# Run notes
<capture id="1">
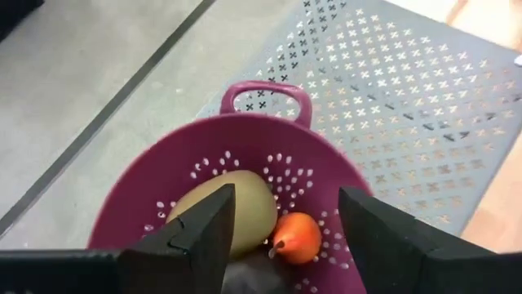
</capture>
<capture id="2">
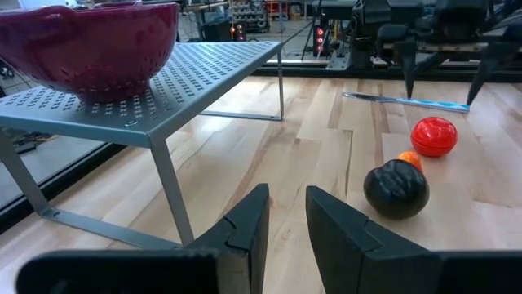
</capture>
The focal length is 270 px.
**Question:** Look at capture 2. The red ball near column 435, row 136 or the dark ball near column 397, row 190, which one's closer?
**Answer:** The dark ball.

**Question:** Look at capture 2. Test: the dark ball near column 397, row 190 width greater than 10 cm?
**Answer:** No.

